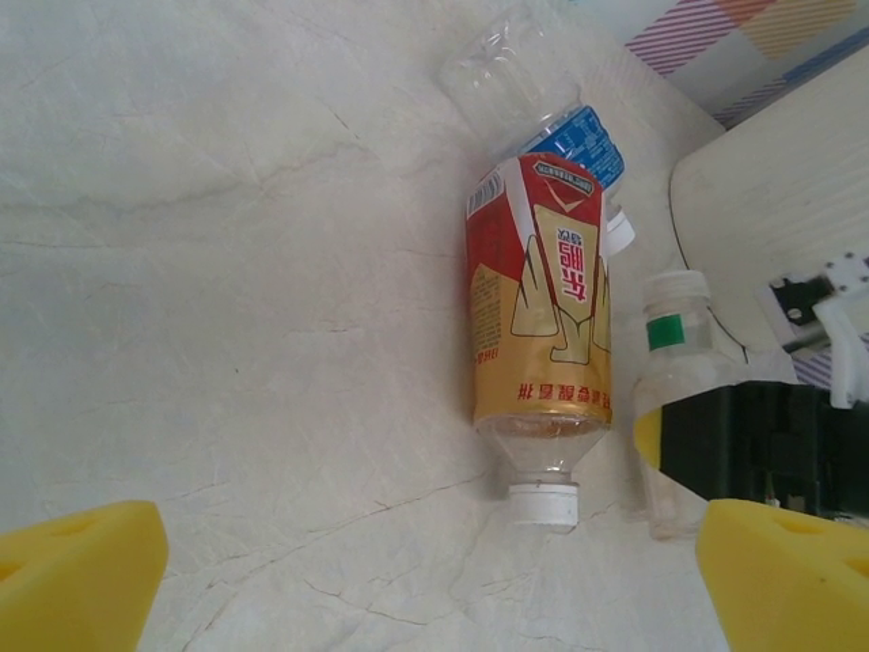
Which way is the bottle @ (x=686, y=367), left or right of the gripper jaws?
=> Right for the bottle @ (x=686, y=367).
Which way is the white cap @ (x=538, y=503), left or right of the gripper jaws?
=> Right for the white cap @ (x=538, y=503).
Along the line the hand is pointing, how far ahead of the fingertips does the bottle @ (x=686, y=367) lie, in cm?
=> About 19.0 cm.
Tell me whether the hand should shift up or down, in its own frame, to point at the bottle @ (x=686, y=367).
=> To aim directly at the bottle @ (x=686, y=367), the end effector must shift, in its own frame, down.
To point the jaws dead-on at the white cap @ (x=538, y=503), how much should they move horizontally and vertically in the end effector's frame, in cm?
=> You'd move 4.8 cm to the right and 9.6 cm down.
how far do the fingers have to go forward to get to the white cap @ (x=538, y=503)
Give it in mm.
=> Looks like 105 mm.
